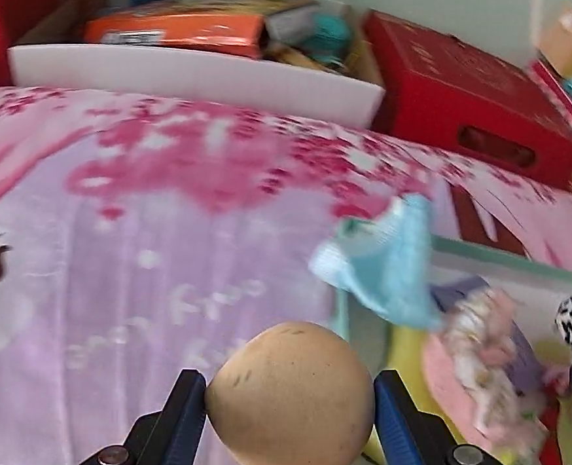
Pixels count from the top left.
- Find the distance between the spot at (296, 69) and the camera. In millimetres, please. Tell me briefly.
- Somewhere near 382 millimetres.
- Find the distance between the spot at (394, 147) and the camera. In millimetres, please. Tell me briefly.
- Somewhere near 393 millimetres.
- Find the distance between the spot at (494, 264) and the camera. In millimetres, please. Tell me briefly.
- Somewhere near 295 millimetres.
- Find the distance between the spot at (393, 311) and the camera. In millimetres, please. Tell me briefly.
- Somewhere near 195 millimetres.
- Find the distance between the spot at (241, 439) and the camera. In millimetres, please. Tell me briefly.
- Somewhere near 100 millimetres.
